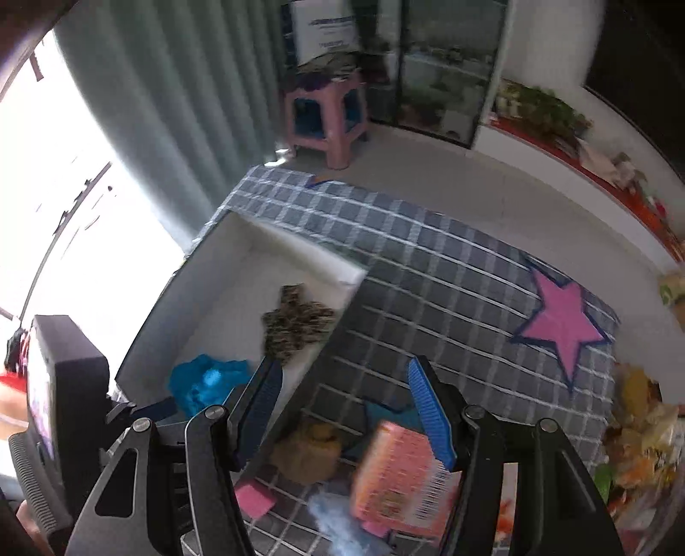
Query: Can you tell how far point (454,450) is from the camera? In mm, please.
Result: 62 mm
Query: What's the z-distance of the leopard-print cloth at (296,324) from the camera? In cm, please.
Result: 32.2 cm
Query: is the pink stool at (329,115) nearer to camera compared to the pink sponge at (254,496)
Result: No
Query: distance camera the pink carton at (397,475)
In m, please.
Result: 0.144 m
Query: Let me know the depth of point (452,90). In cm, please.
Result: 96.4 cm
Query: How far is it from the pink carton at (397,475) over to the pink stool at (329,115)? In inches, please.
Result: 49.1 in
